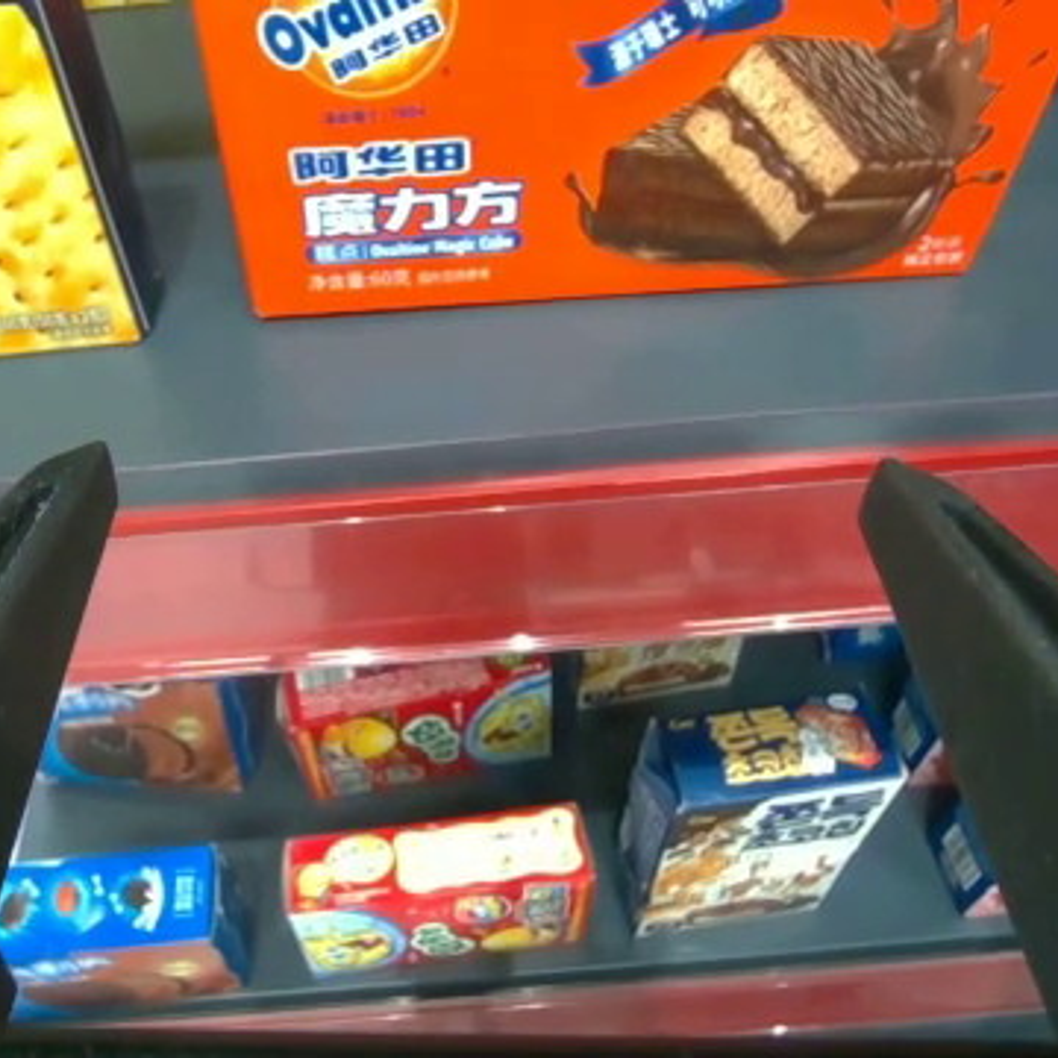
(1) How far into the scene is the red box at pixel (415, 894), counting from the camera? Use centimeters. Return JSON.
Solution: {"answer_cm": 43.7}
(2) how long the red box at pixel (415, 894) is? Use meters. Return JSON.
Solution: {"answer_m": 0.139}
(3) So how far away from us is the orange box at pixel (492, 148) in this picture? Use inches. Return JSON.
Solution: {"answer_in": 7.9}
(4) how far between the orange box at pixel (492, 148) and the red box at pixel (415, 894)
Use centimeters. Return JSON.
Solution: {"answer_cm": 33.9}
